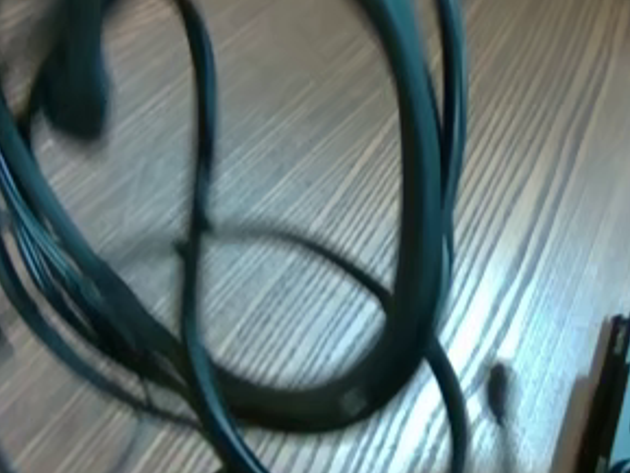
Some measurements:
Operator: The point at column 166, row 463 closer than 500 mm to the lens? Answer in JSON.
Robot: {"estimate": true}
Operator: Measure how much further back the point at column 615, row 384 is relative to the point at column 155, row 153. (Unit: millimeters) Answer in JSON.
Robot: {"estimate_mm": 105}
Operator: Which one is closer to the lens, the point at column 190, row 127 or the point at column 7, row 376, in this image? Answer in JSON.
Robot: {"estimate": "point at column 7, row 376"}
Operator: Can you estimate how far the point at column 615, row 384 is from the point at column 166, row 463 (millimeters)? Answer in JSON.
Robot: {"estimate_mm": 294}
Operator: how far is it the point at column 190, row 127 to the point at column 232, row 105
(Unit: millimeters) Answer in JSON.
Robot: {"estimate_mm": 28}
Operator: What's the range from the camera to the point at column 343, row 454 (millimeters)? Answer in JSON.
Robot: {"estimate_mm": 333}
